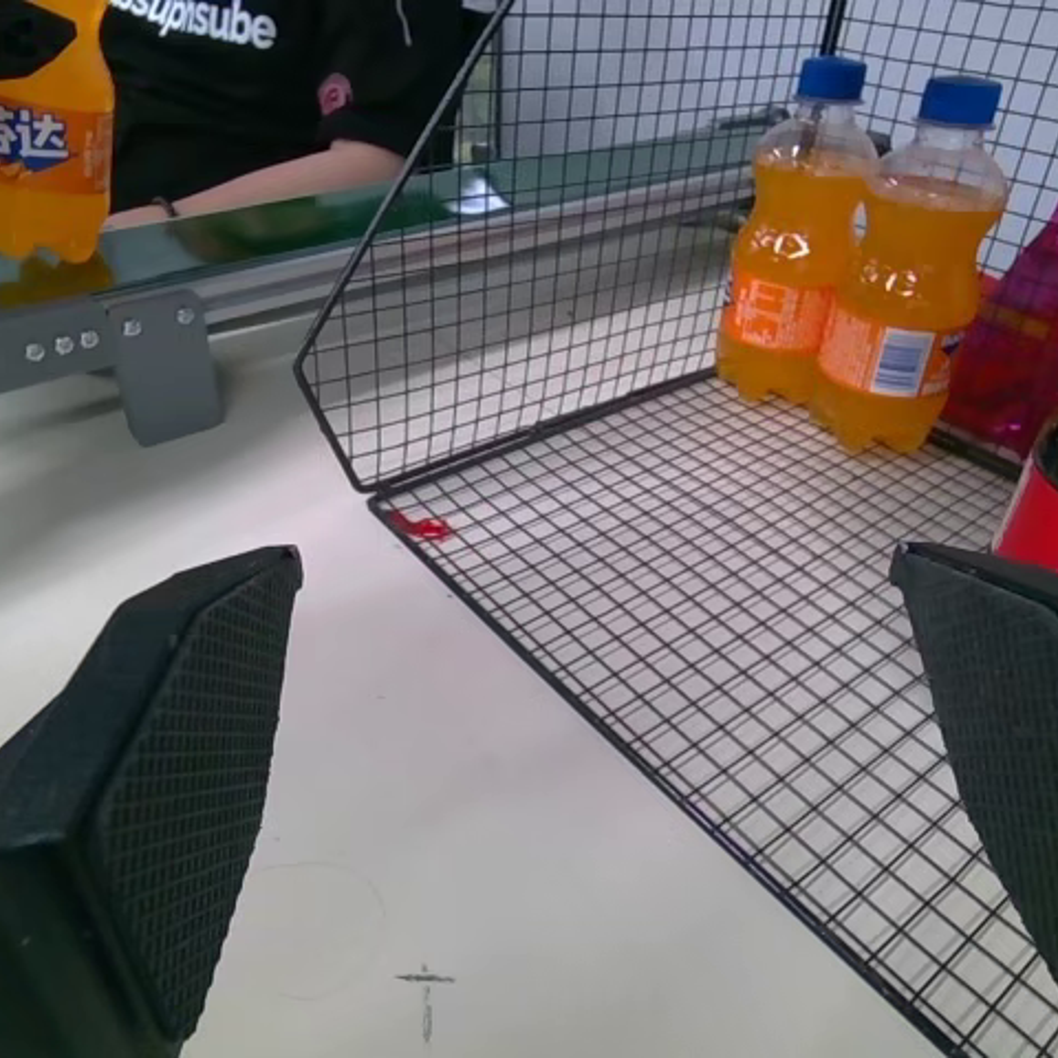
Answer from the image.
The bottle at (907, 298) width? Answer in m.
0.052

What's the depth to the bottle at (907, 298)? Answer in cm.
37.5

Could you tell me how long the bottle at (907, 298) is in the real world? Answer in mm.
157

